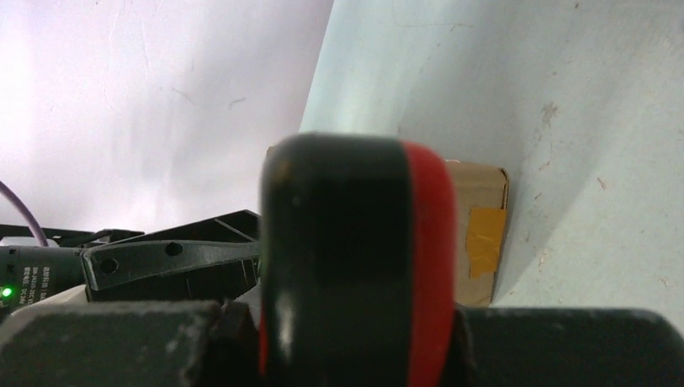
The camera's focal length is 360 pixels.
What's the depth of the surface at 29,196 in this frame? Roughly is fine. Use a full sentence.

The camera is separated from the surface at 29,196 by 67 centimetres.

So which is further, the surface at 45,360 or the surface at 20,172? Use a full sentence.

Between the surface at 45,360 and the surface at 20,172, the more distant from the lens is the surface at 20,172.

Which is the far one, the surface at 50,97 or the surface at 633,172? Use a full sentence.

Given the surface at 50,97 and the surface at 633,172, the farther one from the lens is the surface at 50,97.

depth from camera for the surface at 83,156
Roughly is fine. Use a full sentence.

From the viewpoint of this photo, the surface at 83,156 is 66 centimetres away.

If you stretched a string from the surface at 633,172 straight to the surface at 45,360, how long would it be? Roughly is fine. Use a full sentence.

The 3D distance between the surface at 633,172 and the surface at 45,360 comes to 22 centimetres.

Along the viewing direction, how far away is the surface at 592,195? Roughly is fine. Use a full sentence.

By my estimate, the surface at 592,195 is 19 centimetres from the camera.

